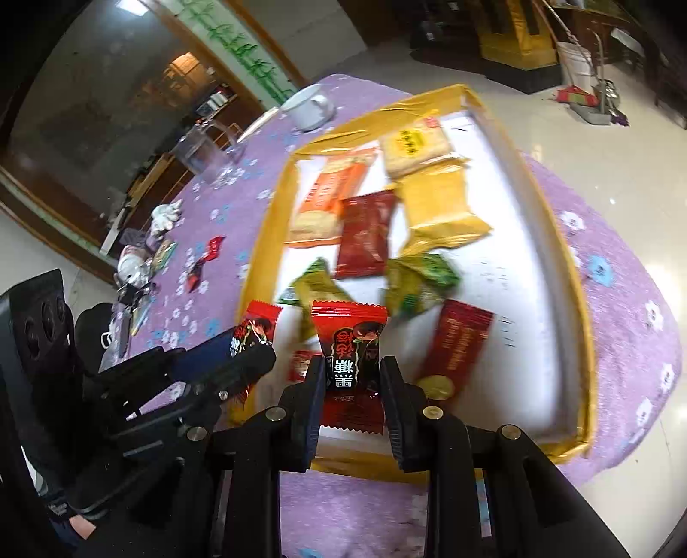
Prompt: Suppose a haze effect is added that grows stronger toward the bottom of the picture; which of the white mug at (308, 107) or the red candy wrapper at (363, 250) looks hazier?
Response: the red candy wrapper

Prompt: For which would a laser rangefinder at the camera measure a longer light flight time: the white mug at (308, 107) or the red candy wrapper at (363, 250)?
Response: the white mug

